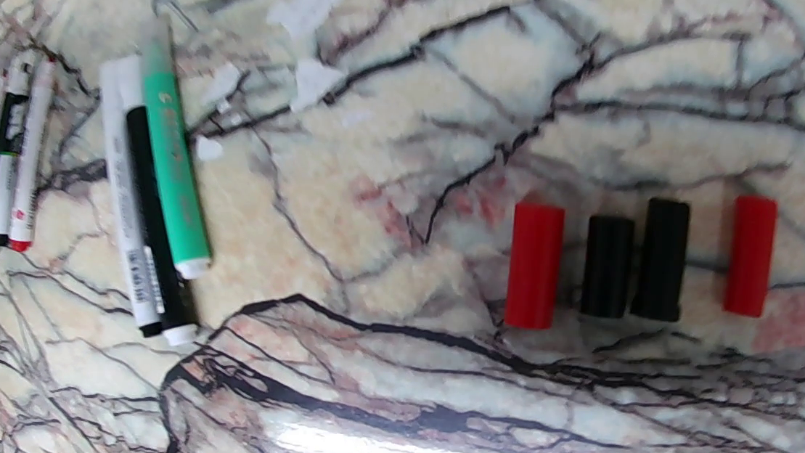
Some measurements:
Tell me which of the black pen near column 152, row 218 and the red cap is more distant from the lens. the black pen
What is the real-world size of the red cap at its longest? roughly 3.8 centimetres
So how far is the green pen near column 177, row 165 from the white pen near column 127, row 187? roughly 3.1 centimetres
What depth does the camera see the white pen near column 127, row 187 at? roughly 20.2 centimetres
